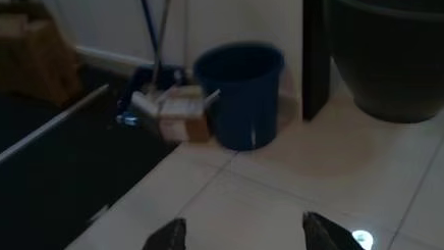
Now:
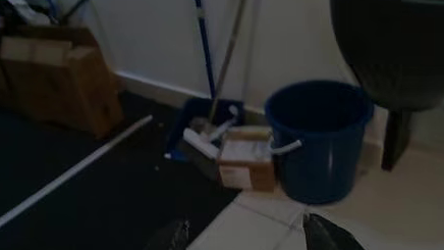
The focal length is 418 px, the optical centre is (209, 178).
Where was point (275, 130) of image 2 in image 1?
[203, 85]
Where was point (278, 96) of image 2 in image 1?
[207, 56]
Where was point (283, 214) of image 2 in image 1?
[214, 160]
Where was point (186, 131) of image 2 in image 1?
[134, 93]
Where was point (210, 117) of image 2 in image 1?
[153, 80]
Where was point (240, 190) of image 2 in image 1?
[180, 142]
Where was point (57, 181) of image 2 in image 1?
[19, 143]
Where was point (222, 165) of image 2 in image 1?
[162, 120]
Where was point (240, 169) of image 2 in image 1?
[177, 122]
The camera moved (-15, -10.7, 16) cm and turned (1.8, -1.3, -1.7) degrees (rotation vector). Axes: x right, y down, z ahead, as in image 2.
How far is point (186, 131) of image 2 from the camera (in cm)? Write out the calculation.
Match in image 1: (134, 93)
Lens distortion: small
Corrected for the turn = (134, 93) rotated by (-1.8, 1.3, 1.7) degrees = (146, 105)
Shift in x = 146 - 186 = -40 px
Pixels from centre = 146 - 209 = -63 px
Depth = (focal length * move right - pixels from centre * move ahead) / shift = (418 * (-15) - (-63) * 16) / (-40) = (-6270 - (-1008)) / (-40) = -5262 / (-40) = 131.6 cm
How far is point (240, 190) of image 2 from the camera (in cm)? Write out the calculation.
Match in image 1: (180, 142)
Lens distortion: small
Corrected for the turn = (180, 142) rotated by (-1.8, 1.3, 1.7) degrees = (190, 155)
Shift in x = 190 - 240 = -50 px
Pixels from centre = 190 - 209 = -19 px
Depth = (focal length * move right - pixels from centre * move ahead) / shift = (418 * (-15) - (-19) * 16) / (-50) = (-6270 - (-304)) / (-50) = -5966 / (-50) = 119.3 cm
